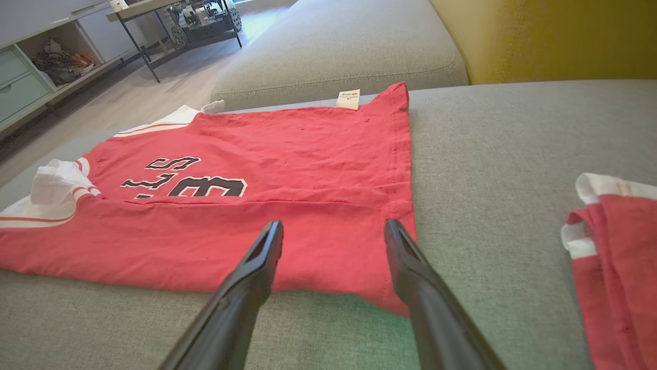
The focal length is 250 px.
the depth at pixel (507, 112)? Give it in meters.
Approximately 0.244 metres
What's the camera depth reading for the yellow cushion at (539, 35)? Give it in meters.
Approximately 0.352 metres
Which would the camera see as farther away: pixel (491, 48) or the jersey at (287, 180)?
Pixel (491, 48)
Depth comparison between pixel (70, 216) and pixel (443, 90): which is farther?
Pixel (443, 90)
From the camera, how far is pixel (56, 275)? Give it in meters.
Approximately 0.196 metres
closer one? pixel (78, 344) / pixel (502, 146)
Pixel (78, 344)
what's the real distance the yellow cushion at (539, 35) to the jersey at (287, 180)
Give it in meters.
Approximately 0.434 metres
